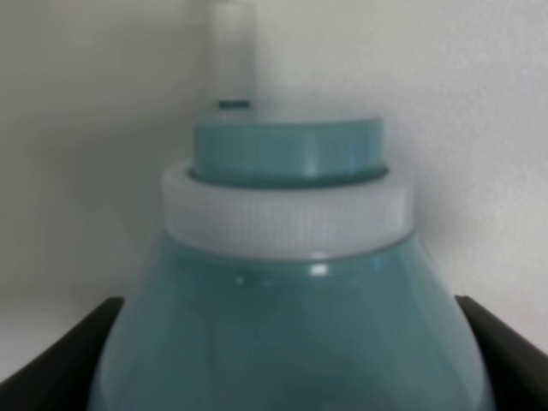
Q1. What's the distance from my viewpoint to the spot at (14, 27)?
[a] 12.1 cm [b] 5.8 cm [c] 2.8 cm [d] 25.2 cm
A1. [a]

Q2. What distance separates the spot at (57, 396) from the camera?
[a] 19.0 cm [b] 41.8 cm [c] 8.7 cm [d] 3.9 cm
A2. [c]

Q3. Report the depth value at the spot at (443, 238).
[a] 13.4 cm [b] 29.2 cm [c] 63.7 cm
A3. [a]

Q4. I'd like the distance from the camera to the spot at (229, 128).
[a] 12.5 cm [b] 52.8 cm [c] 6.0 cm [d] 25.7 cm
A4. [a]

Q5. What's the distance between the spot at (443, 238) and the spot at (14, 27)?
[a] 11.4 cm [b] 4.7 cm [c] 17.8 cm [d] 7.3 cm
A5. [a]

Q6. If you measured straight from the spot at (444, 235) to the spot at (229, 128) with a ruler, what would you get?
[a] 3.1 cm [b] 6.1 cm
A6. [b]

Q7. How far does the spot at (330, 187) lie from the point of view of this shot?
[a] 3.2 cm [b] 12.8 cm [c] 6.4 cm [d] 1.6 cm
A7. [b]

